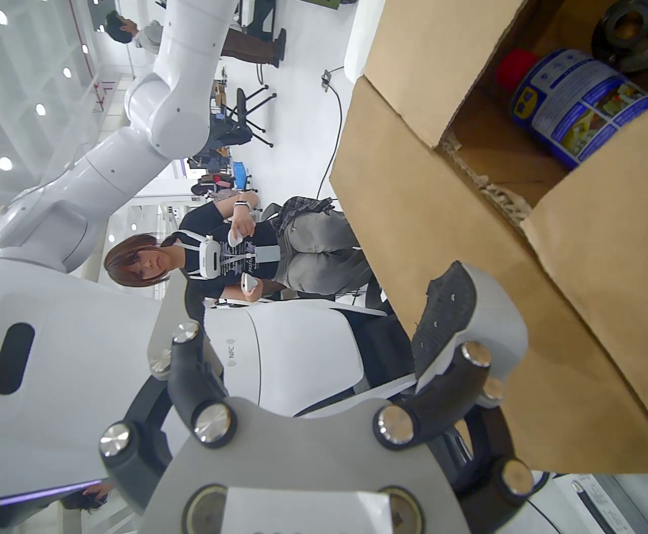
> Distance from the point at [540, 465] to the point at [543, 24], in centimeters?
Roughly 33.8 centimeters.
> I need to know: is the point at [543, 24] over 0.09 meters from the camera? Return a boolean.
True
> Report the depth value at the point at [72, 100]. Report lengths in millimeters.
Roughly 4067 millimeters.
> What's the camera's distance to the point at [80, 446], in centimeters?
Roughly 21.7 centimeters.
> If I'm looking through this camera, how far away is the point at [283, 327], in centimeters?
Roughly 40.2 centimeters.
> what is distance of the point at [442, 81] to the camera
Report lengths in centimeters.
Roughly 13.3 centimeters.
